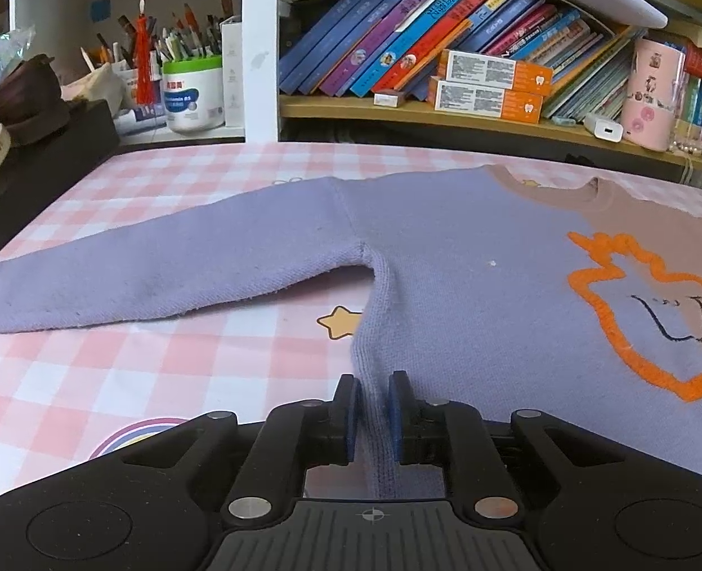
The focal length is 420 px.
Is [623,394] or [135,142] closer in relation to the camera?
[623,394]

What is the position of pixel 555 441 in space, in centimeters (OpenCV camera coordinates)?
(4.5, 3.5, 8.2)

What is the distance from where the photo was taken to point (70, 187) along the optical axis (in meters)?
0.375

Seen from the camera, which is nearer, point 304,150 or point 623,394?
point 623,394

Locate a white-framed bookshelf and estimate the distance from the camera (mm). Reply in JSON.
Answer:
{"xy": [262, 7], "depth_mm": 377}

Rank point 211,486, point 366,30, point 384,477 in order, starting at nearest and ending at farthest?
1. point 211,486
2. point 384,477
3. point 366,30

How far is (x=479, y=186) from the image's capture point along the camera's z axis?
334mm

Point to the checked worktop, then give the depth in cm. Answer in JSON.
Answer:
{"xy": [93, 373], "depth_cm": 17.2}

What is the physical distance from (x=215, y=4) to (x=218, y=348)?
67.3 cm

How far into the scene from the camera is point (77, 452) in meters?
0.136

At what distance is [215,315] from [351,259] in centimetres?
7.7

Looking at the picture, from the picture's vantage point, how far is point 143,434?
14.8cm

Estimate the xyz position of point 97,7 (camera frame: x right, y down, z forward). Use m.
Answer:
(-0.499, -0.530, 0.570)

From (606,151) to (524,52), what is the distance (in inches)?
7.24

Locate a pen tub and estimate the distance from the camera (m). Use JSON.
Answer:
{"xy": [193, 91], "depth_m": 0.480}

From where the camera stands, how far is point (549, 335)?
19.0cm

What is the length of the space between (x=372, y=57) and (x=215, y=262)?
40.2 centimetres

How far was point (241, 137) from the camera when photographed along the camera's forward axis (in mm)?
521

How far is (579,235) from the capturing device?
0.902ft

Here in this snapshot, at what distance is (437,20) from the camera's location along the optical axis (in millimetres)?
466

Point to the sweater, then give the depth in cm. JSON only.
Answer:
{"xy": [476, 255], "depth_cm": 24.6}
